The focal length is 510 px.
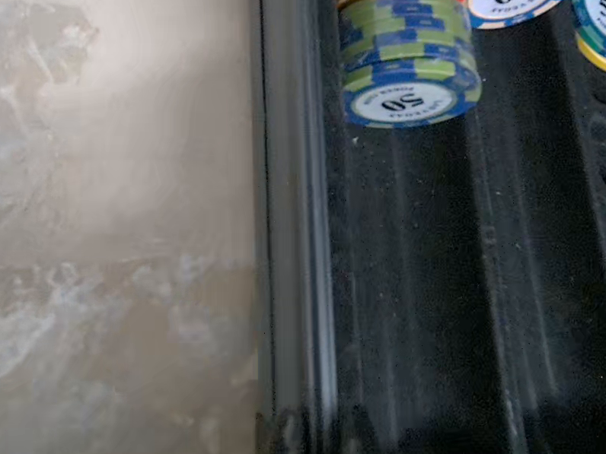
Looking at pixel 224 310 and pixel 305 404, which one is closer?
pixel 305 404

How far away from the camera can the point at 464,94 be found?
0.124m

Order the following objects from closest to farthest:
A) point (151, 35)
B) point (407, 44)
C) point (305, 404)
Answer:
point (305, 404) < point (407, 44) < point (151, 35)

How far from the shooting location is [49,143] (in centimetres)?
12.9

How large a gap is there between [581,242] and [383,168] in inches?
2.43

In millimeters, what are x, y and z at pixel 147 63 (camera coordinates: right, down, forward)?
(-43, -43, 137)

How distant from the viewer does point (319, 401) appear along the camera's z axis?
9.1 cm

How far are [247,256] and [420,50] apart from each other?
6.7 centimetres

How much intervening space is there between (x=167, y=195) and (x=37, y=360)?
4.5 centimetres

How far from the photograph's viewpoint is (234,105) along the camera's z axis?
141 millimetres

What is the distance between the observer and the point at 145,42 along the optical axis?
0.138m

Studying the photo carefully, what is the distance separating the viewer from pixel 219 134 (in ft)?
0.456

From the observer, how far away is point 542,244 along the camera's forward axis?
15.2 centimetres

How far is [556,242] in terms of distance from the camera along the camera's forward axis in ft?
0.495

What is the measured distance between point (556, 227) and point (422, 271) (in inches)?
1.78

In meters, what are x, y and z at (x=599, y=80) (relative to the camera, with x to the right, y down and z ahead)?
(0.104, -0.049, 0.169)

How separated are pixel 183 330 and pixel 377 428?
0.176 feet

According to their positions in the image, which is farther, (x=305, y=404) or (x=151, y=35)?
(x=151, y=35)

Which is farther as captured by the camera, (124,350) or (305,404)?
(124,350)

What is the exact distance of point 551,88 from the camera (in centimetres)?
15.3

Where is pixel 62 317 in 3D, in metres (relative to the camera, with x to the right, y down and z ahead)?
(-0.055, 0.018, 0.126)

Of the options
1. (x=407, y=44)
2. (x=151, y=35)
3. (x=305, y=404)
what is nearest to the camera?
(x=305, y=404)
